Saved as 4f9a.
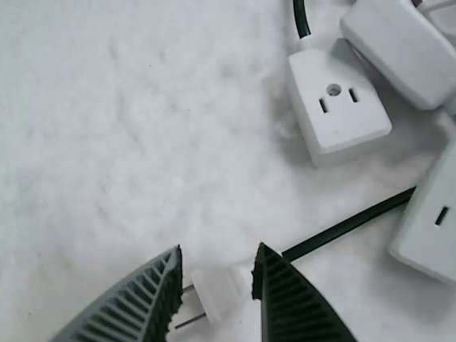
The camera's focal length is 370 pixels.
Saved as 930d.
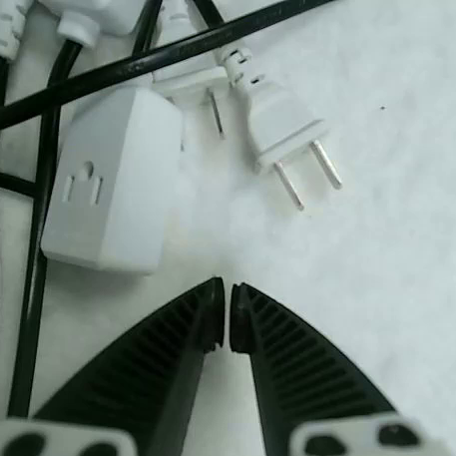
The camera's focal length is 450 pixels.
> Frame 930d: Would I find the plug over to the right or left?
Left.
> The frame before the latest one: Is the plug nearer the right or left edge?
Right.
